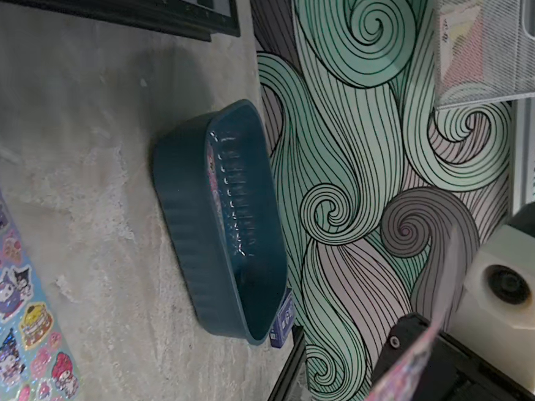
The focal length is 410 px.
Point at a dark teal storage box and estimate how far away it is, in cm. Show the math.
Location: (231, 311)
Edges: (201, 116), (241, 337)
Size in the image = √((241 − 201)² + (337 − 116)²) = 225 px
Real size ≈ 21.2 cm
Depth = focal length × real size / size in the image = 410 × 21.2 / 225 = 38.6 cm
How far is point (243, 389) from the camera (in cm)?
58.0
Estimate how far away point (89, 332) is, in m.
0.316
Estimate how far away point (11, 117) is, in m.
0.258
